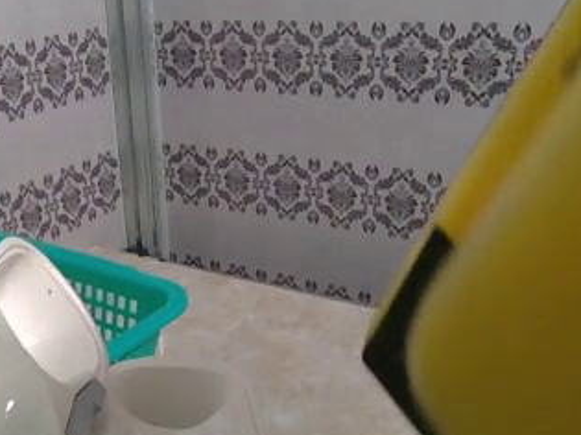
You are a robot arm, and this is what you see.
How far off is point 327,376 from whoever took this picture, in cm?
About 56.4 cm from the camera.
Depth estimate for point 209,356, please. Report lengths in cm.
Roughly 58.6 cm.
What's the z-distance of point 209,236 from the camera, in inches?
Its depth is about 32.7 in.
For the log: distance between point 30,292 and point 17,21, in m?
I'd say 0.632 m.
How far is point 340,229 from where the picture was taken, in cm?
The depth is 75.4 cm.
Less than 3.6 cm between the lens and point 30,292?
Nope
